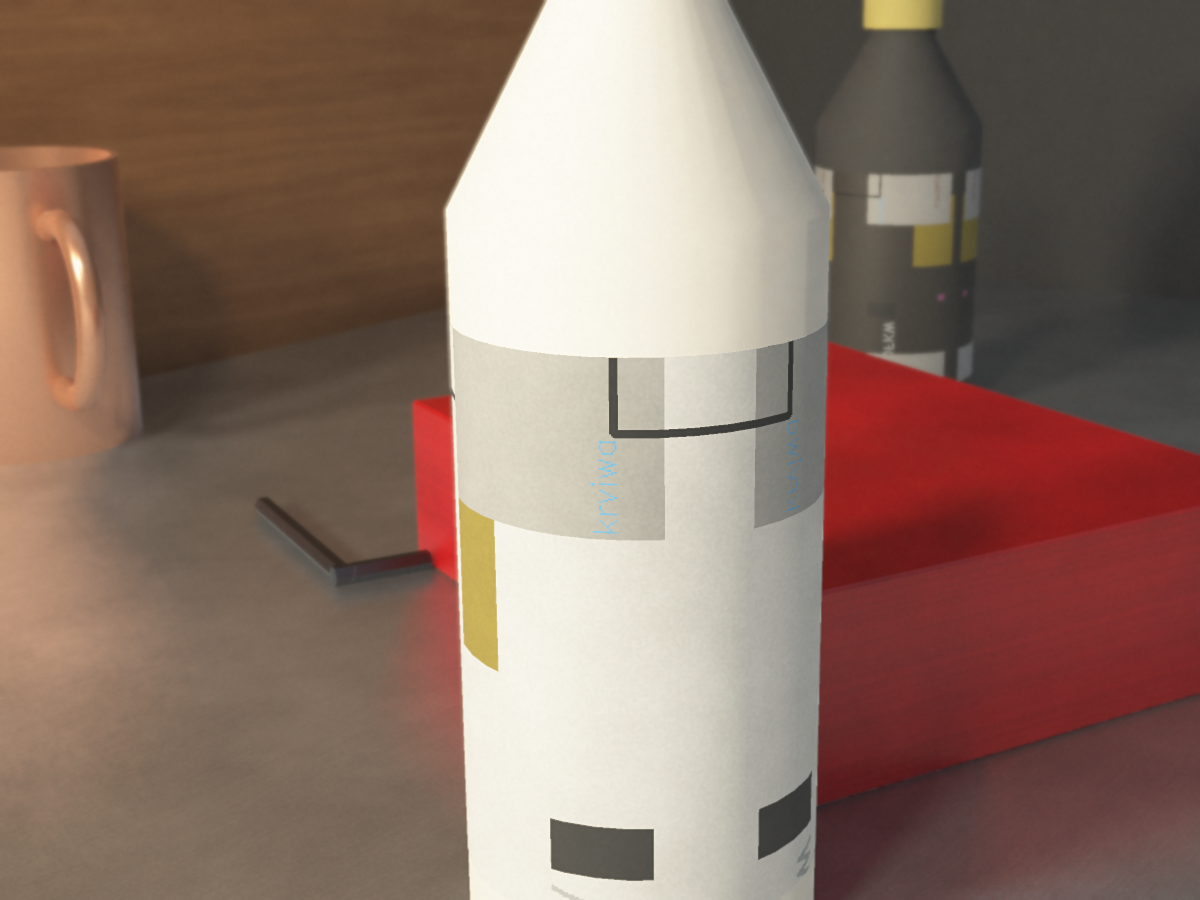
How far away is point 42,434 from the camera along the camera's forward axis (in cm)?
66.0

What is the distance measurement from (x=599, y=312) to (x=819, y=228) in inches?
1.69

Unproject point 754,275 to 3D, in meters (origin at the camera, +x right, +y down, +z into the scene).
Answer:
(0.025, -0.028, 0.288)

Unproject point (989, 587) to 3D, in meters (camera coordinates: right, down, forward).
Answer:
(0.088, 0.031, 0.401)

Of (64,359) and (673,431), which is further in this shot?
(64,359)

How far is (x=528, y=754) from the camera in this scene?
0.313 meters

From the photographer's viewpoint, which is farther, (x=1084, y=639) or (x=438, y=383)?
(x=438, y=383)

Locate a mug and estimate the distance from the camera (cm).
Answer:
(43, 309), 64.9 cm

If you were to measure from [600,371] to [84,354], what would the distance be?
1.266 ft

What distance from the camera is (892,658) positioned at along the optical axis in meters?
0.391

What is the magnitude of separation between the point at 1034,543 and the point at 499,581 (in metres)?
0.152

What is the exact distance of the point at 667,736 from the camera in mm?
305

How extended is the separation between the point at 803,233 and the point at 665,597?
65 millimetres

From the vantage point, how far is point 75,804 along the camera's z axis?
39.7 centimetres

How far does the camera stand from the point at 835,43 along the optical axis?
1032mm

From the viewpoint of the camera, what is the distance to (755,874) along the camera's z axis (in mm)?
320

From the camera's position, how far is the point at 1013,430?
49.9cm

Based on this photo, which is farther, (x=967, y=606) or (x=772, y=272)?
(x=967, y=606)
